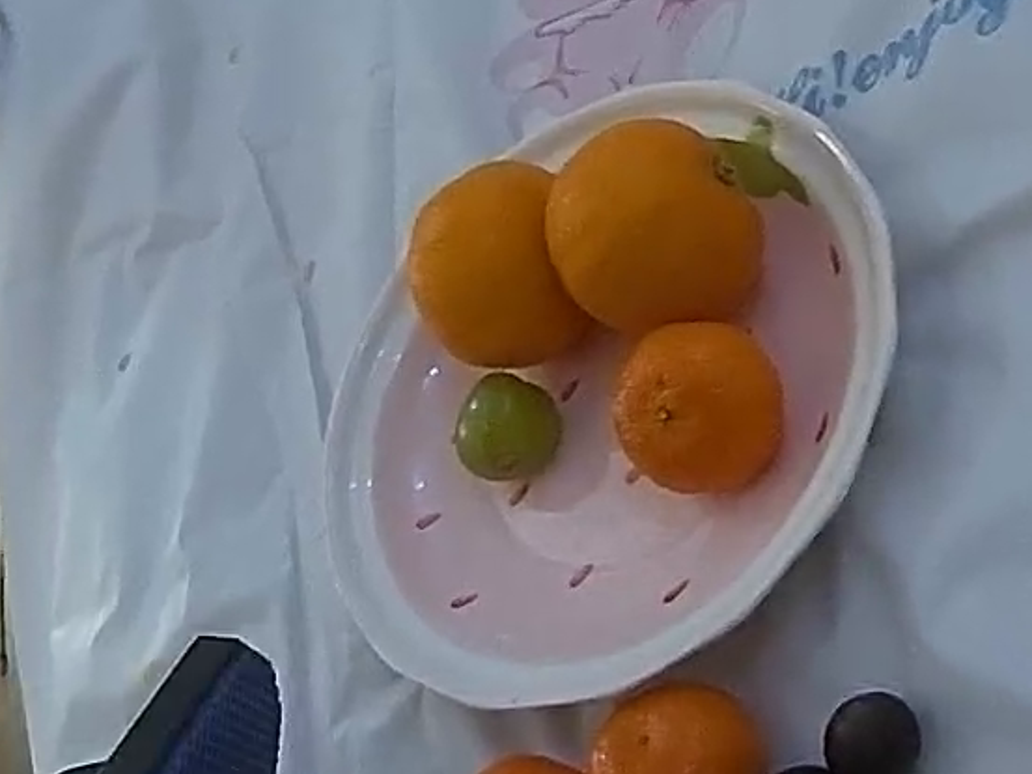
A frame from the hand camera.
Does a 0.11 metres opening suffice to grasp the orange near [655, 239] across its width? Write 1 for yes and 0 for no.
1
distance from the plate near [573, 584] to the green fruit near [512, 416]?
0.054 metres
